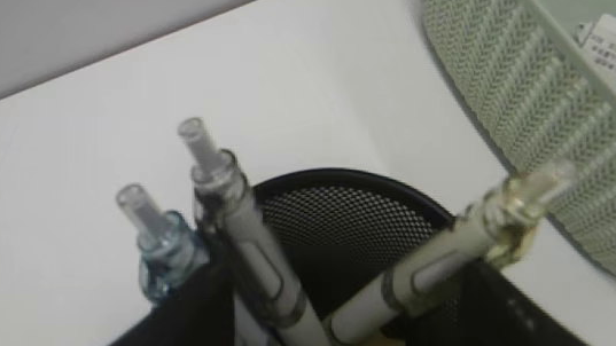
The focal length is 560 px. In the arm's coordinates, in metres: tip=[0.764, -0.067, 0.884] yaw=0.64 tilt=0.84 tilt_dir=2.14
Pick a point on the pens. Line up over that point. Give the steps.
Pens: pixel (268, 288)
Spot straight below the gripper: (329, 345)
Gap right in the image ≈ -0.017 m
Gap up in the image ≈ 0.010 m
Image right, in the arm's axes = (cos(yaw), sin(yaw)) = (cos(0.64), sin(0.64)) = (0.802, 0.597)
Image up, in the arm's axes = (-sin(yaw), cos(yaw)) = (-0.597, 0.802)
Move = gap right × image right + gap up × image up = -0.017 × (0.802, 0.597) + 0.010 × (-0.597, 0.802) = (-0.020, -0.002) m
Target = tip + move = (0.764, -0.067) + (-0.020, -0.002) = (0.744, -0.069) m
Length of the move = √((-0.020)² + (-0.002)²) = 0.02010 m
Already lined up (within 0.02 m)? 0.02010 ≥ 0.02, so no
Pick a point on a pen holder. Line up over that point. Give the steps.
Pen holder: pixel (355, 229)
Spot straight below the gripper: (329, 345)
Gap right in the image ≈ 0.006 m
Gap up in the image ≈ 0.030 m
Image right, in the arm's axes = (cos(yaw), sin(yaw)) = (cos(0.64), sin(0.64)) = (0.802, 0.597)
Image up, in the arm's axes = (-sin(yaw), cos(yaw)) = (-0.597, 0.802)
Move = gap right × image right + gap up × image up = 0.006 × (0.802, 0.597) + 0.030 × (-0.597, 0.802) = (-0.013, 0.028) m
Target = tip + move = (0.764, -0.067) + (-0.013, 0.028) = (0.751, -0.039) m
Length of the move = √((-0.013)² + 0.028²) = 0.031 m
Already lined up (within 0.02 m)? 0.031 ≥ 0.02, so no
